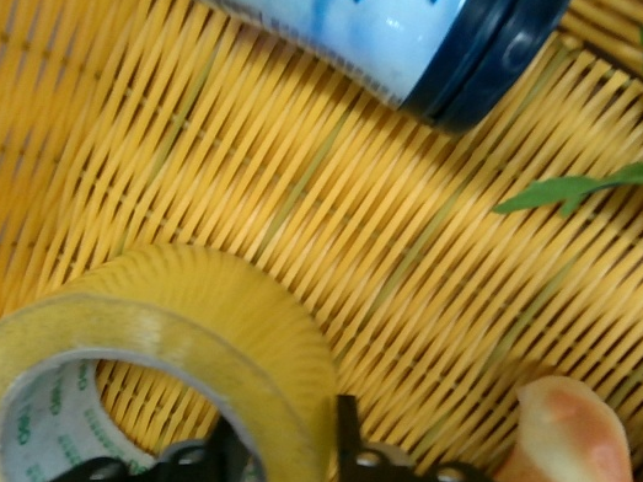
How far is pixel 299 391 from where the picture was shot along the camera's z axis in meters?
0.129

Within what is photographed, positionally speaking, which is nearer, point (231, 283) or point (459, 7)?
point (459, 7)

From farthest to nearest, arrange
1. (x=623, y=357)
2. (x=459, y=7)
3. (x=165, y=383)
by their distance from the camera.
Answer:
(x=165, y=383), (x=623, y=357), (x=459, y=7)

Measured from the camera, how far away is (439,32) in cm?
9.7

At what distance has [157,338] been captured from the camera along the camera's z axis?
0.372ft

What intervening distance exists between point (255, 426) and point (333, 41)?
0.314 ft

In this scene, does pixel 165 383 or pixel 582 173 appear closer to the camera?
pixel 582 173

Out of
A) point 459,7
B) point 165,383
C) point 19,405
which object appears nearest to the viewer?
point 459,7

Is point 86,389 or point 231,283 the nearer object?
point 231,283

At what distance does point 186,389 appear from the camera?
7.10 inches

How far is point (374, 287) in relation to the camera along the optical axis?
0.161 metres

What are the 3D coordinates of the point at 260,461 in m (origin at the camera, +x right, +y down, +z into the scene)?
(-0.016, 0.059, 0.125)

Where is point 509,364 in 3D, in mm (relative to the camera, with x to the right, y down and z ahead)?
(65, 43, 162)

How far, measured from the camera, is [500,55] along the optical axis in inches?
3.89

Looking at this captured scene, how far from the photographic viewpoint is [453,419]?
16.9cm

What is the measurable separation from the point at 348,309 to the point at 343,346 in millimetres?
14

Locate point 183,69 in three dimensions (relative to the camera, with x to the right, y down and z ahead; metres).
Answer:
(-0.043, -0.054, 0.149)

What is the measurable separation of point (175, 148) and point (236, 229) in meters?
0.033

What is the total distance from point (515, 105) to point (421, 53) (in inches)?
2.19

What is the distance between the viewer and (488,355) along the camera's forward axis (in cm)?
16.3

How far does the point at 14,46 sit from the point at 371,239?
117 mm

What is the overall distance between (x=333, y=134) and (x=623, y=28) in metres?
0.083

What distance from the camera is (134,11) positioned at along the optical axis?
5.79 inches
